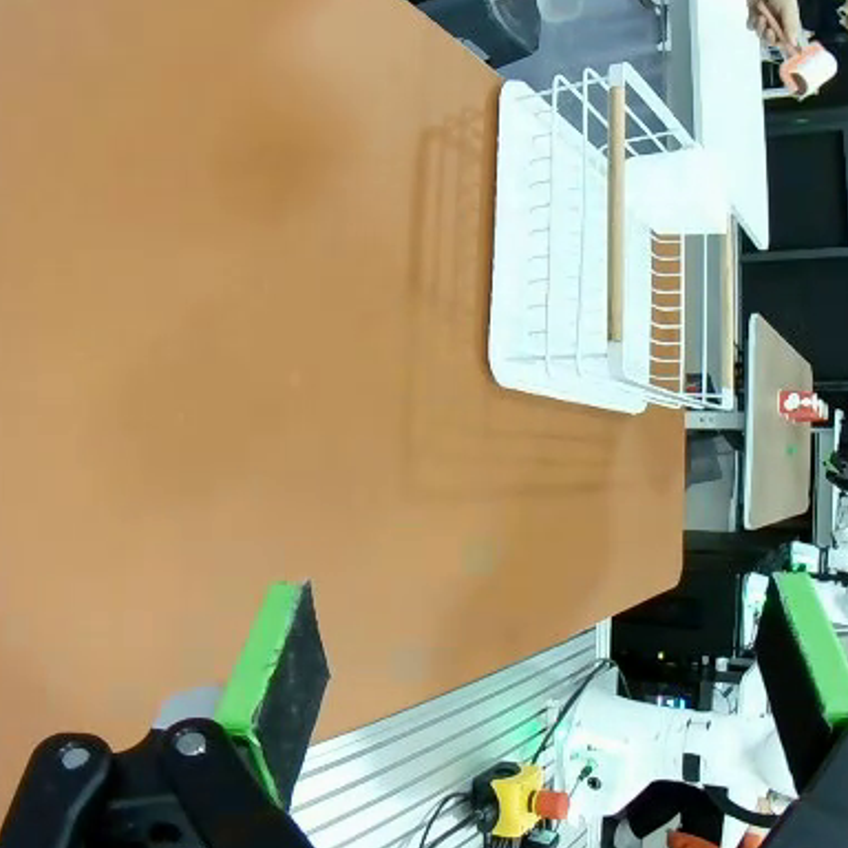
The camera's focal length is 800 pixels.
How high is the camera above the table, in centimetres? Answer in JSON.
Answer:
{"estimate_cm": 37.8}
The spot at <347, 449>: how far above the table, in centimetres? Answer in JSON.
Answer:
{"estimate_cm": 0.0}
